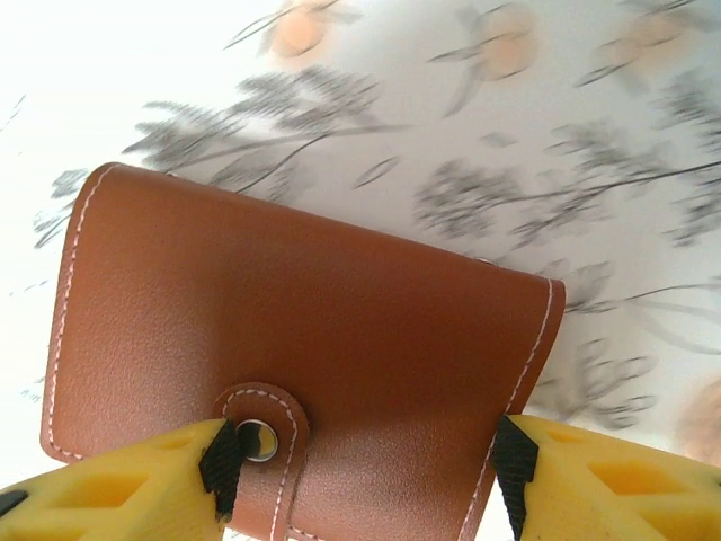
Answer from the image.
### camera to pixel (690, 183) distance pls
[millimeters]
91 millimeters.

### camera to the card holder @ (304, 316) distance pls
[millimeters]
91 millimeters.

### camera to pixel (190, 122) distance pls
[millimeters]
113 millimeters.

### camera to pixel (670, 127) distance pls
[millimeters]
90 millimeters.

